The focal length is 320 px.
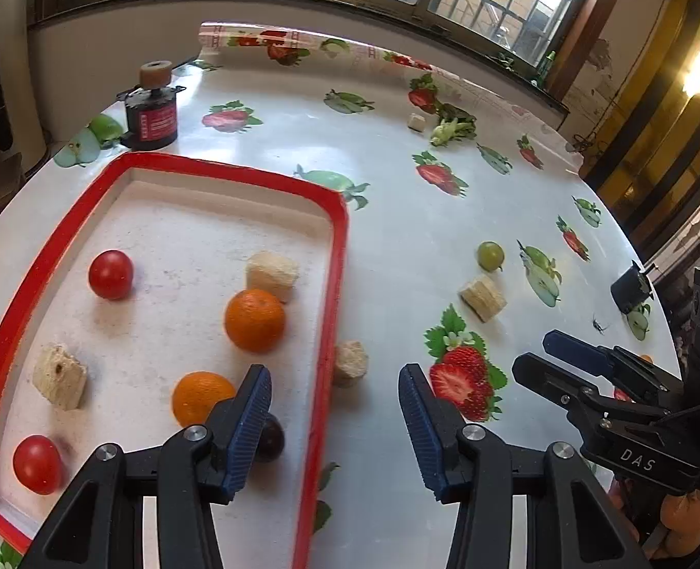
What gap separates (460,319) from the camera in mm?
246

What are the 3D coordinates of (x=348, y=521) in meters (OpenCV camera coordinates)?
(0.001, 0.132, 0.140)

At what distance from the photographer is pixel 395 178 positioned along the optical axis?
33.6 cm

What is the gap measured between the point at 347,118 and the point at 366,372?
1.150 feet

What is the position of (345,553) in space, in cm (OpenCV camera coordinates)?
(0.0, 14.8, 12.8)

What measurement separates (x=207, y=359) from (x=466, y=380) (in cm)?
17.8

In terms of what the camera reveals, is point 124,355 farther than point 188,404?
Yes

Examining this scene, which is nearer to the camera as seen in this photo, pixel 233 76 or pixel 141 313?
pixel 141 313

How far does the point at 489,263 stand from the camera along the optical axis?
0.282 m

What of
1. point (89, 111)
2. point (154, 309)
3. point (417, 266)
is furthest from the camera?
point (89, 111)

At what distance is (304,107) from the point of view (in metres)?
0.387

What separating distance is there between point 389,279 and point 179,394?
17.2 cm

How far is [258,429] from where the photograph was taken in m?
0.093

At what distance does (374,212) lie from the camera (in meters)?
0.289

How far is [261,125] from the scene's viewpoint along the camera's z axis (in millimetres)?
331

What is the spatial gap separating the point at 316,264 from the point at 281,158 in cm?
14.1

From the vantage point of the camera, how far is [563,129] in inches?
44.25

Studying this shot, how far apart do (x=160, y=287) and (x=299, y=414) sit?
0.400 ft

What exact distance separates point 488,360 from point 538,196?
1.247ft

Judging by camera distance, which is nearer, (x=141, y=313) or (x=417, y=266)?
(x=141, y=313)

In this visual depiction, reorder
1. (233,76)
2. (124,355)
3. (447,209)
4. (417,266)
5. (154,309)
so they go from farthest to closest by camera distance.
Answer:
(233,76) → (447,209) → (417,266) → (154,309) → (124,355)

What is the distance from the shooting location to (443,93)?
1.686 feet

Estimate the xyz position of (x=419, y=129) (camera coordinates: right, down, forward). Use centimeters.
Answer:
(10.9, -23.8, 43.8)
